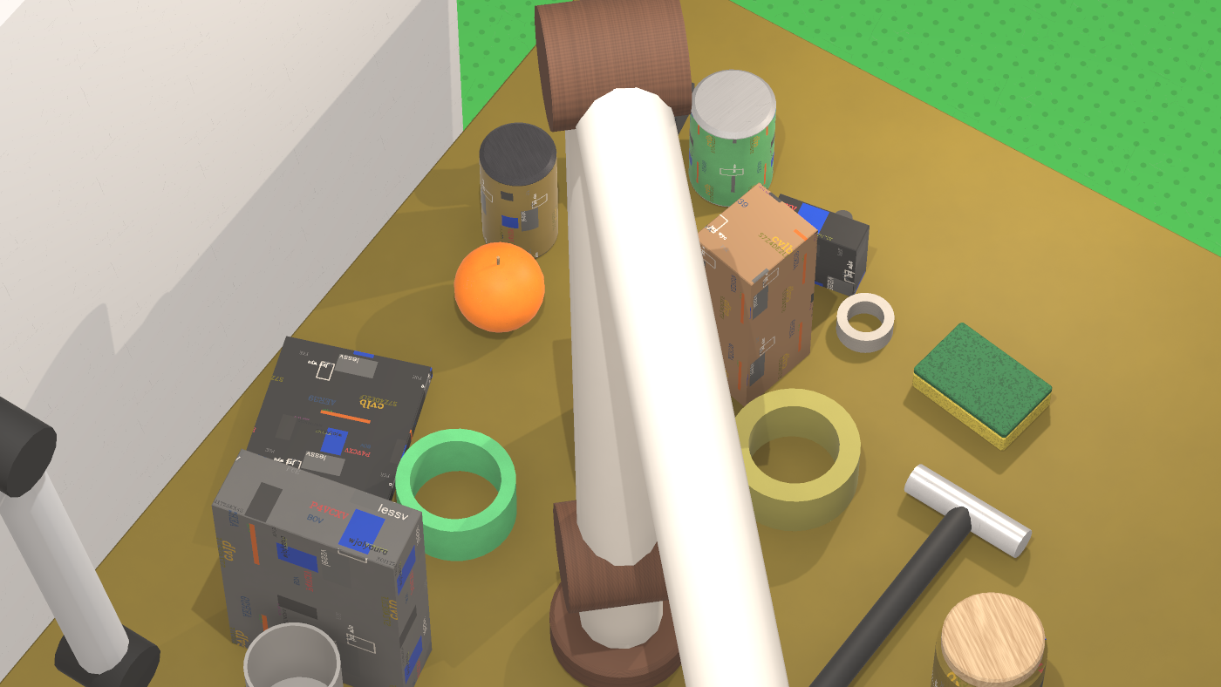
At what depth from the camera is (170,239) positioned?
4030 millimetres

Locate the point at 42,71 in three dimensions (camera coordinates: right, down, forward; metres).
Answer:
(-0.464, -0.222, 3.650)

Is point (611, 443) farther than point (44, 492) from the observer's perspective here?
Yes

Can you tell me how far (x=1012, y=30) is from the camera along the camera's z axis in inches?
190.05

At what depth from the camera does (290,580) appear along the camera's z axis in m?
3.545

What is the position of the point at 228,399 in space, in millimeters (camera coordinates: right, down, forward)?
(-370, 54, 4331)

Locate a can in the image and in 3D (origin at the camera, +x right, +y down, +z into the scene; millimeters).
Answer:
(731, 135), at (103, -178, 3826)

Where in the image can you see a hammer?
[923,567]

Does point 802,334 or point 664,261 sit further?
point 802,334

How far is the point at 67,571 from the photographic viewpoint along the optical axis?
10.673ft

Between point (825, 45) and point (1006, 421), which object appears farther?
point (825, 45)

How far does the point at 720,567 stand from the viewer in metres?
2.981

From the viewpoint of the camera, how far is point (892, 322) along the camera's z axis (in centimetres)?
382.8

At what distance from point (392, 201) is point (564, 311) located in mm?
632

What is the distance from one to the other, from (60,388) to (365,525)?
589 mm

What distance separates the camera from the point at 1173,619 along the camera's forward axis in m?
3.690

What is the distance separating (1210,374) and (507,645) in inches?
25.71

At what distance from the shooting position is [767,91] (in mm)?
3848

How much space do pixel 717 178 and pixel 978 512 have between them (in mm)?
390
